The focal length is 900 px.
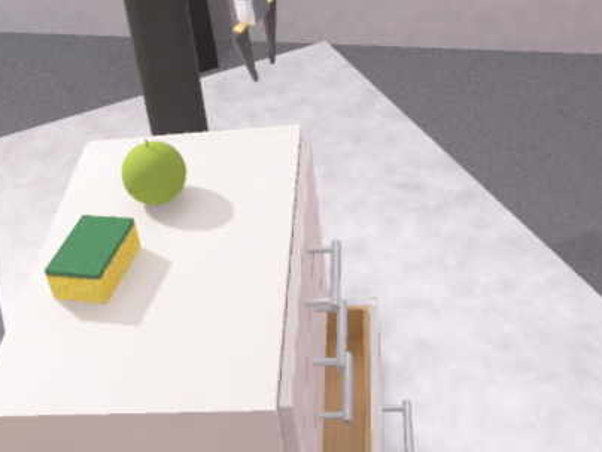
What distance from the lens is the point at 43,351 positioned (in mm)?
813

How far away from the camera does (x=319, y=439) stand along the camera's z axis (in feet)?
3.219

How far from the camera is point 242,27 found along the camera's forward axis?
1382 mm

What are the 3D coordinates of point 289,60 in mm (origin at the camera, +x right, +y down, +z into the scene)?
(-26, -364, 2007)

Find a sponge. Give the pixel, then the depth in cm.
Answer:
[93,258], 85.6 cm

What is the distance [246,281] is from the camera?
0.864 meters

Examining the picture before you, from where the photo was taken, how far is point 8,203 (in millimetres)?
1670

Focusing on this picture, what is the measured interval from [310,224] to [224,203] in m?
0.107

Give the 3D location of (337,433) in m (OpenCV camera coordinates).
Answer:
(0.046, 0.261, 1.133)

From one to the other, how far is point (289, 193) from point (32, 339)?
1.040 ft

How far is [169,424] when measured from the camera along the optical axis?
746 millimetres

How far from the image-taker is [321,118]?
1789mm

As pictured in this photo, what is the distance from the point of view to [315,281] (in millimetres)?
1036
